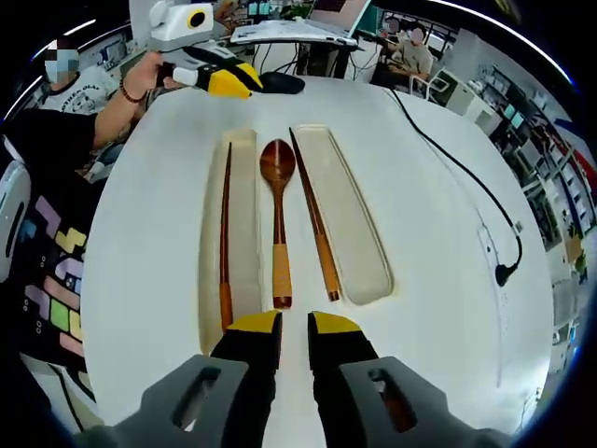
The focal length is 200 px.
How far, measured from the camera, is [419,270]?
0.18m

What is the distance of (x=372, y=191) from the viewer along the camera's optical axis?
222 mm

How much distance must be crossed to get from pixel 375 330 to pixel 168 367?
0.19m

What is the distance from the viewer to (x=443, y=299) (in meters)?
0.17

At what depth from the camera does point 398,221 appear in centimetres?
20.6

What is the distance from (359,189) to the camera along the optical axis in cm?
21.8

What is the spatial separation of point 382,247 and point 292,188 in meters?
0.12

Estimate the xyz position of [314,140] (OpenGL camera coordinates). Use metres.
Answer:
(0.026, 0.116, -0.255)

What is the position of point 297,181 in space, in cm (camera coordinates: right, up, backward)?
(0.1, 4.7, -21.7)

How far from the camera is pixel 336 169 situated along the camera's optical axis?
233mm

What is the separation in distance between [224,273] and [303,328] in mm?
82

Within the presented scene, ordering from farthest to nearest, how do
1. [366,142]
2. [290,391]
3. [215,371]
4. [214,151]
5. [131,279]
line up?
[366,142], [214,151], [131,279], [290,391], [215,371]

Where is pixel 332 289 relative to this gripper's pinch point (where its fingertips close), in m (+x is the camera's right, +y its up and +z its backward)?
(0.020, -0.002, -0.034)

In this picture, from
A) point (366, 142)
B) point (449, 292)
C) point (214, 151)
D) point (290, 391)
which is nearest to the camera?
point (290, 391)

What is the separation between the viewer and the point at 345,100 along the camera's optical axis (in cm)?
33.2

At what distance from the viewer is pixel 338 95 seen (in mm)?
340

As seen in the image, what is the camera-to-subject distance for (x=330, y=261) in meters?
0.17

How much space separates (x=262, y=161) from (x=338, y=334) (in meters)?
0.19

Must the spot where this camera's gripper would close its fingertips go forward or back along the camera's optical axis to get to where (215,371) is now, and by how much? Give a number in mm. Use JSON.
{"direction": "back", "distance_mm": 75}

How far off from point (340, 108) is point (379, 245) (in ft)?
0.87

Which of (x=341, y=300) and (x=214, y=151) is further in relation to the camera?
(x=214, y=151)

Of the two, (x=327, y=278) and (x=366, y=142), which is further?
(x=366, y=142)

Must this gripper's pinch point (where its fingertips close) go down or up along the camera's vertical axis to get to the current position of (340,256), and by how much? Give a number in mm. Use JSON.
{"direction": "up", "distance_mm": 25}

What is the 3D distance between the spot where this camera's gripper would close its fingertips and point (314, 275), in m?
0.04

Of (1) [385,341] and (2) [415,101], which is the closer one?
(1) [385,341]

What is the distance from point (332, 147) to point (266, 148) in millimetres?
92

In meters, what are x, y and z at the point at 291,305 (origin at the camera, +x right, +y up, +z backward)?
(-0.004, -0.067, -0.152)
